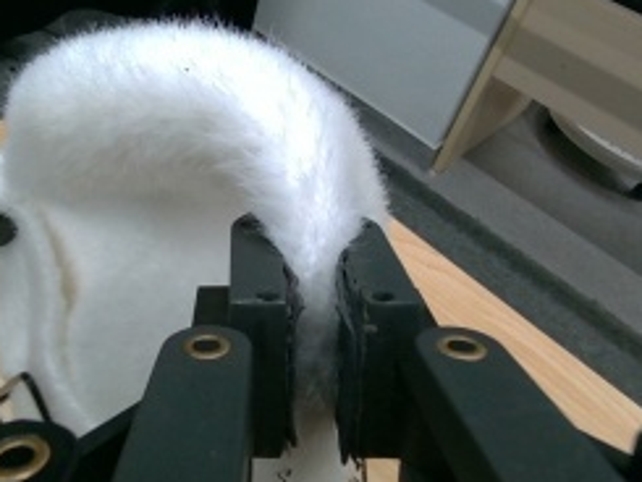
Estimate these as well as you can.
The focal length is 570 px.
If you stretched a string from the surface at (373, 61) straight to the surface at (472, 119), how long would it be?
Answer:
~309 millimetres
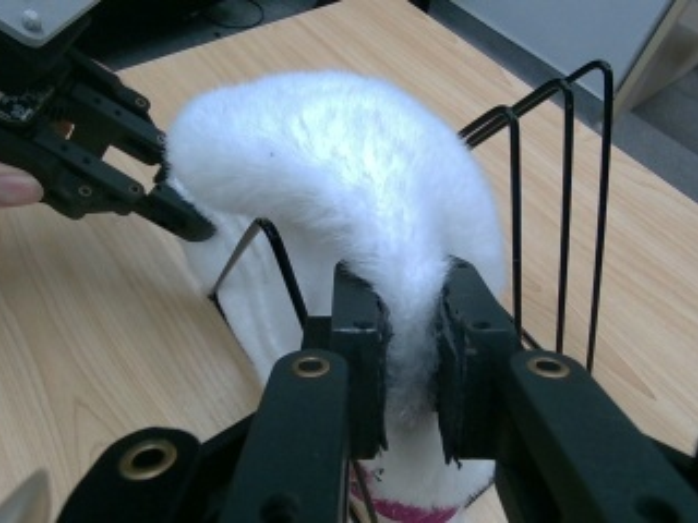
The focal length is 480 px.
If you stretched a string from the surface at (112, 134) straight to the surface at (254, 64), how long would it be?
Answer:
~250 millimetres
